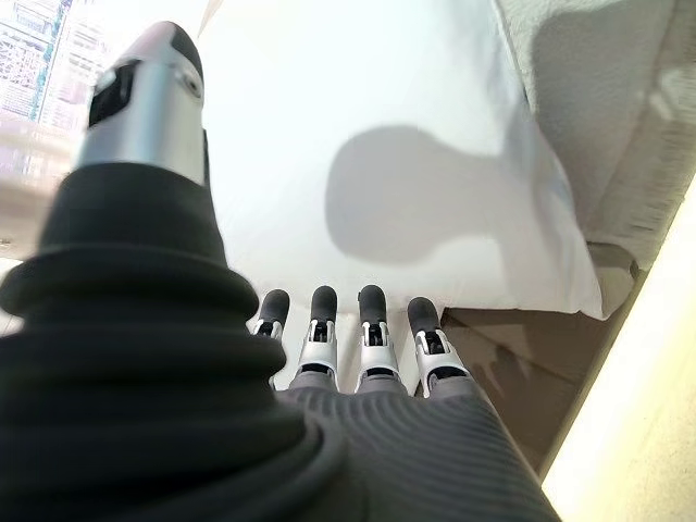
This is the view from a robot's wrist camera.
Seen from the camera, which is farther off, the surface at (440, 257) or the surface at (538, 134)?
the surface at (440, 257)

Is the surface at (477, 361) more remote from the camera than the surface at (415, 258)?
yes

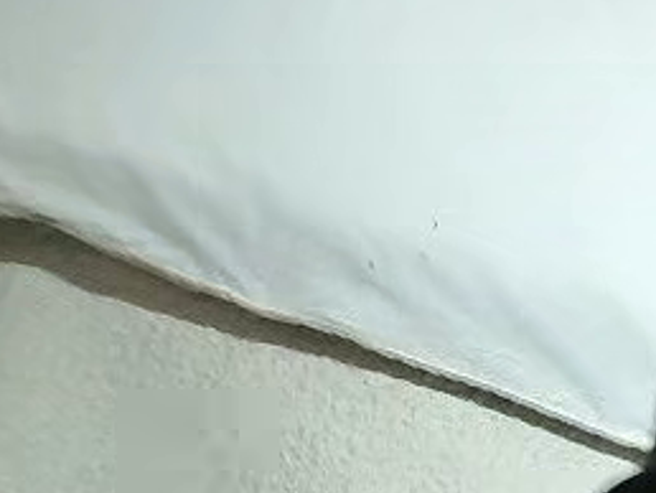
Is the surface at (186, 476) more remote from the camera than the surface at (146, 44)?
no

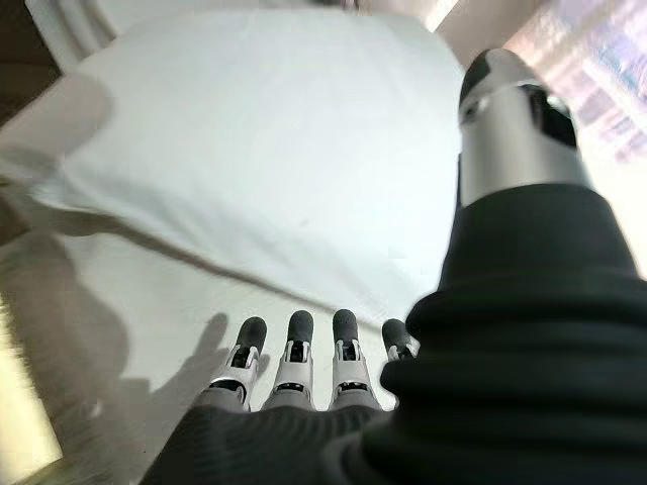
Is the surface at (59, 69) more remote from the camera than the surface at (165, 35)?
yes

